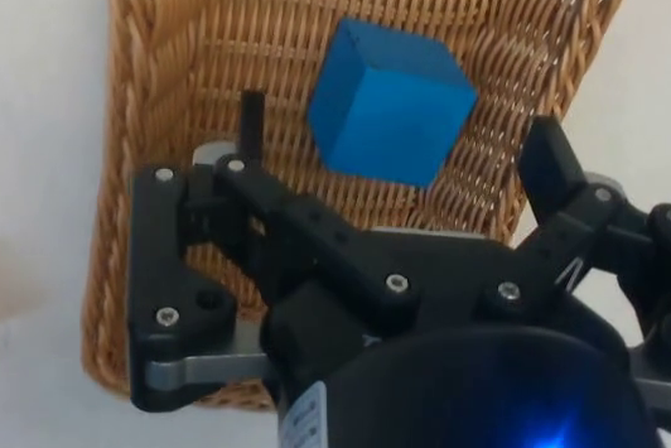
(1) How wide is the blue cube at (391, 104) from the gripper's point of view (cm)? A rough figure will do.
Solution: roughly 7 centimeters
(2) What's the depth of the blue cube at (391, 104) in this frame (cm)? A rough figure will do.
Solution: roughly 31 centimeters
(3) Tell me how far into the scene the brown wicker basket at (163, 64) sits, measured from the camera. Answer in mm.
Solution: roughly 311 millimeters
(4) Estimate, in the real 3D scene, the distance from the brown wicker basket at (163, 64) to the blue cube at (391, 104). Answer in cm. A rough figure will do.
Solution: roughly 9 centimeters
